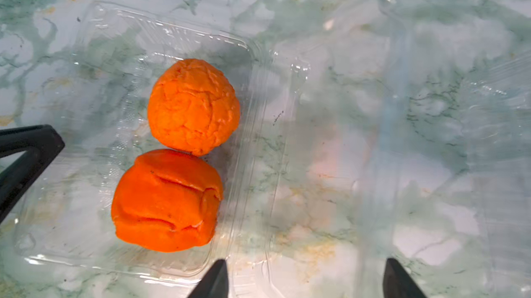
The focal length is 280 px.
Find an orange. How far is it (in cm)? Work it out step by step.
Pixel: (194, 107)
Endpoints: (163, 144), (222, 73)
Apparent size = sqrt((222 - 163)**2 + (144 - 73)**2) = 92 px
Physical size ~ 6.7 cm
Distance from the camera = focal length * physical size / apparent size = 280 * 6.7 / 92 = 20.4 cm
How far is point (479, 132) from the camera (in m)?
0.236
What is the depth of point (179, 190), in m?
0.200
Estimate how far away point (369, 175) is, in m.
0.240
